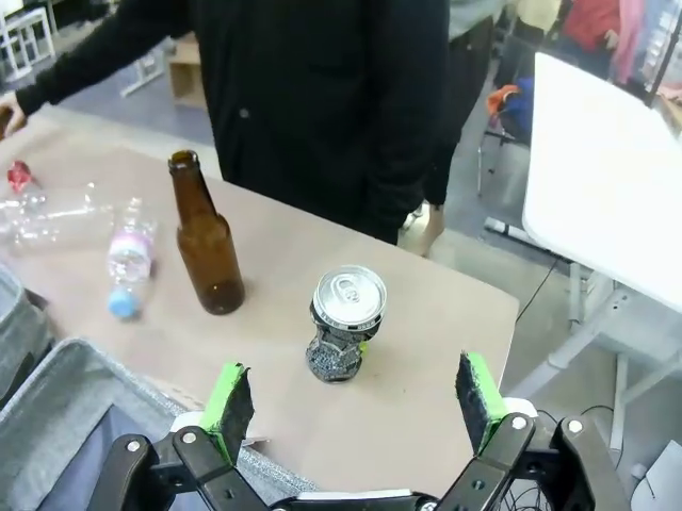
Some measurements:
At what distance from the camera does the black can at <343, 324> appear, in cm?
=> 28.9
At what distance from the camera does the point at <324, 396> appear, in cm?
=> 37.1
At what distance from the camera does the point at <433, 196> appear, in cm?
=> 153.6
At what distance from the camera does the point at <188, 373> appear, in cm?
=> 37.4
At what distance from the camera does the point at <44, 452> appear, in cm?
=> 27.6
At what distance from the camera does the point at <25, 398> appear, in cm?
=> 25.1
